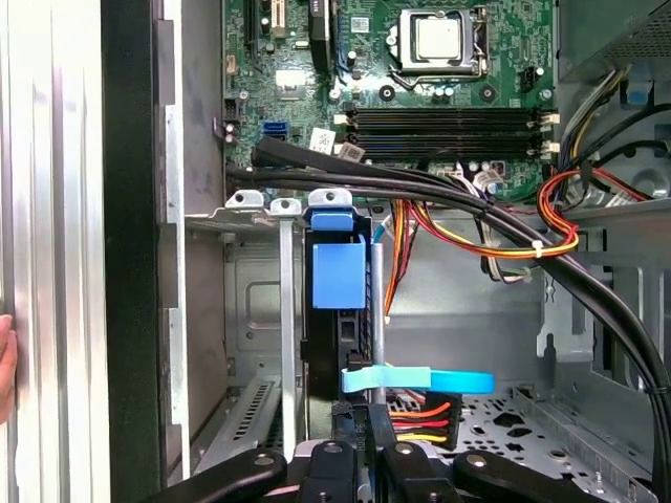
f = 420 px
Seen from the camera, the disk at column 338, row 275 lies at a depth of 6.5 inches.
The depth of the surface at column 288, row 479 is 4.2 inches.
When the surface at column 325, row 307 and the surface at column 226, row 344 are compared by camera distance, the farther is the surface at column 226, row 344.
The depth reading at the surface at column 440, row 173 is 11.4 inches.
